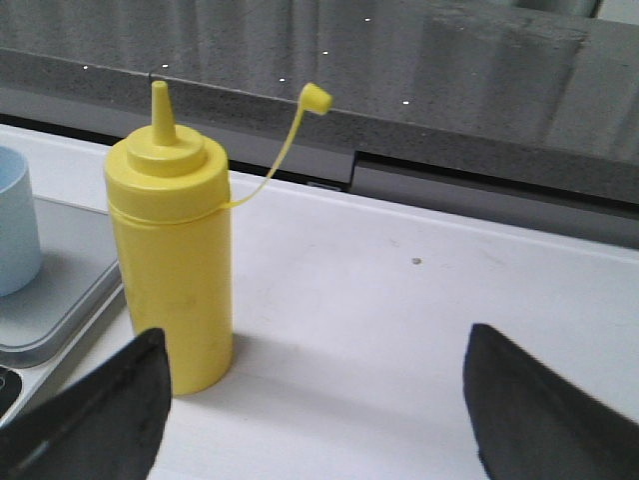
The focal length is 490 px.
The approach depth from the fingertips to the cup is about 7.7 inches.
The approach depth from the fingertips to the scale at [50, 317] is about 7.2 inches.
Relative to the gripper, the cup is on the left.
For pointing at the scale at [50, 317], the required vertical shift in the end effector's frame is down.
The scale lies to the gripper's left.
